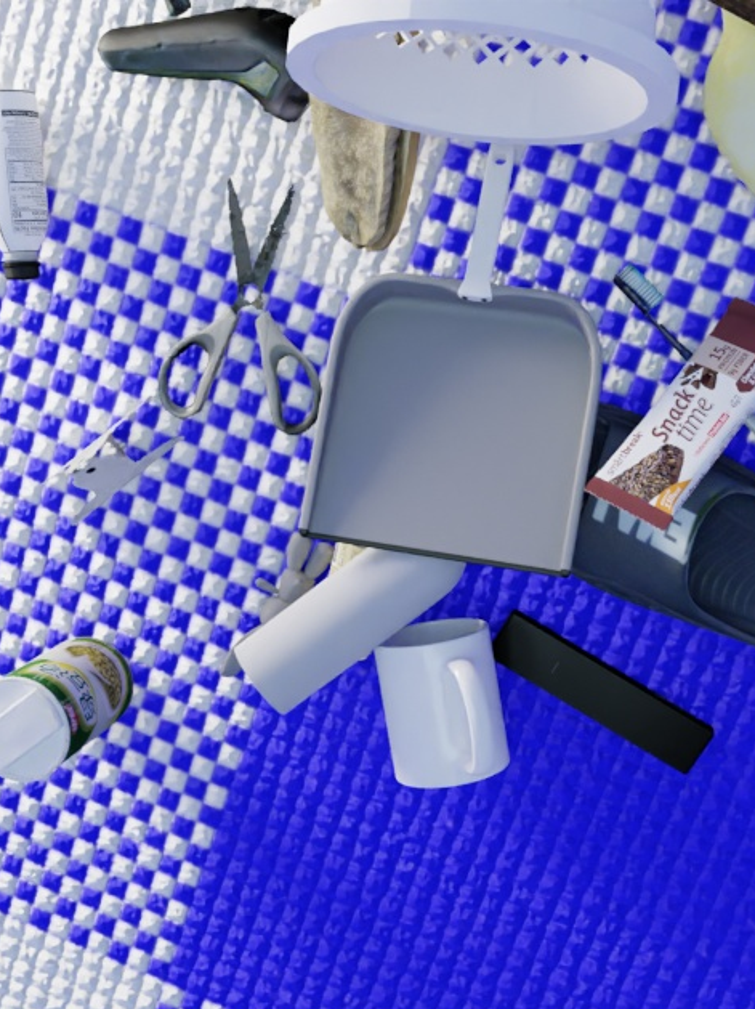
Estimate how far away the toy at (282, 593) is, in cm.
96.6
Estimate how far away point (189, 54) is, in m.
0.87
